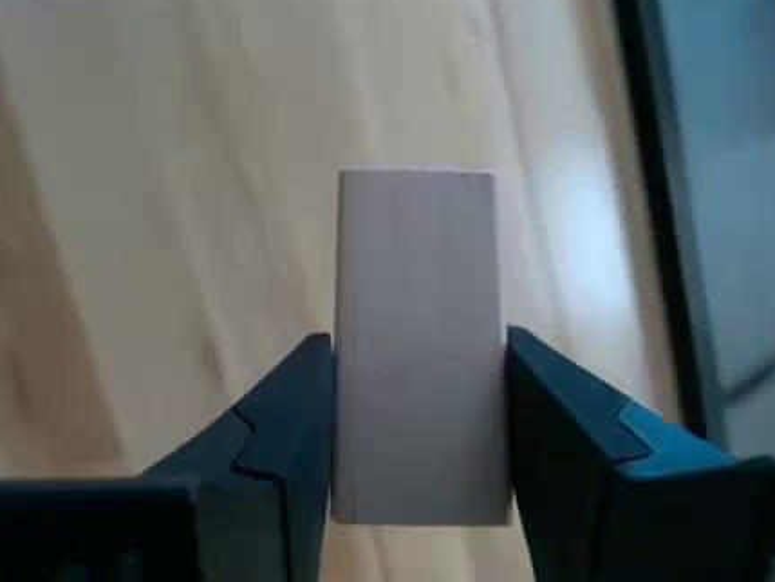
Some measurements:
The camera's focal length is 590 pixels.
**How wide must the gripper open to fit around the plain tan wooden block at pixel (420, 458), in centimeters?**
2.8

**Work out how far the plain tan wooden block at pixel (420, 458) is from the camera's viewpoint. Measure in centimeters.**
9.4

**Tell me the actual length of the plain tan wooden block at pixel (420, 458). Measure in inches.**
2.3

